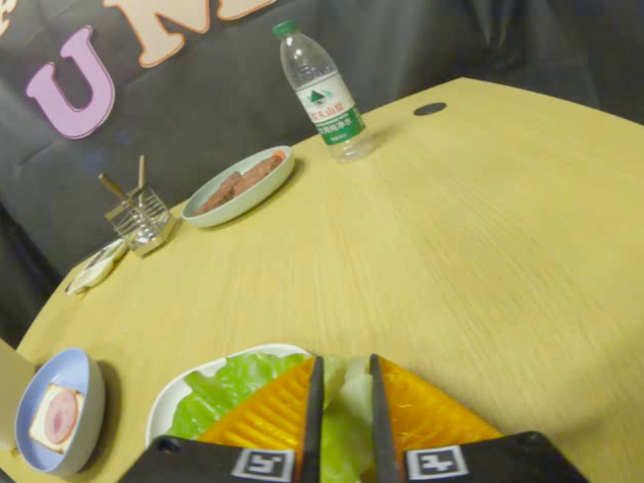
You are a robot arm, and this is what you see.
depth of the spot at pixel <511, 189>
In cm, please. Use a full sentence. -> The depth of the spot at pixel <511, 189> is 24.1 cm.
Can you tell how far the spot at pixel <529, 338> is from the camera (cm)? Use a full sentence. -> Looking through the camera, the spot at pixel <529, 338> is about 13.8 cm away.
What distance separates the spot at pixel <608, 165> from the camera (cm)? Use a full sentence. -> The spot at pixel <608, 165> sits 19.7 cm from the camera.
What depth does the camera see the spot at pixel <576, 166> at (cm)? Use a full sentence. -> The spot at pixel <576, 166> has a depth from the camera of 22.0 cm.
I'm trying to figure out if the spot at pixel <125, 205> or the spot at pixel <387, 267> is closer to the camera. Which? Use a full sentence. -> In the depth comparison of the spot at pixel <125, 205> and the spot at pixel <387, 267>, the closer one is the spot at pixel <387, 267>.
